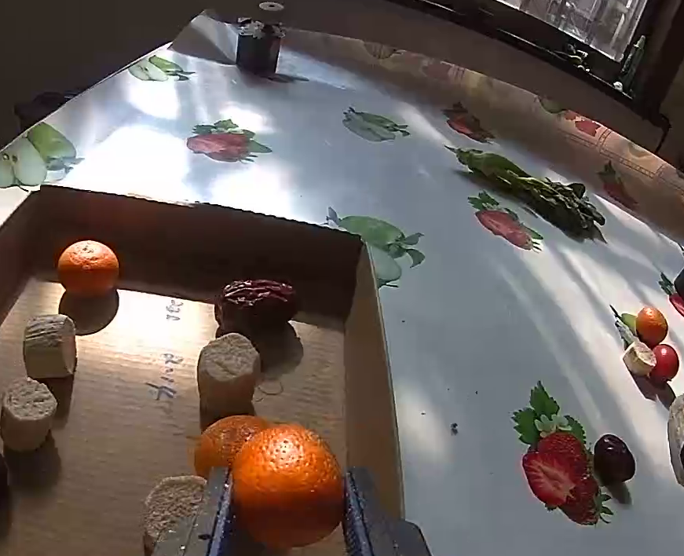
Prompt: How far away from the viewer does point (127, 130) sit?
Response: 39.5 cm

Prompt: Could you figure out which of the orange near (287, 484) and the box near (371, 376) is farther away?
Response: the box

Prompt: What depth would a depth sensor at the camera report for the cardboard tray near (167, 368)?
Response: 21.5 cm

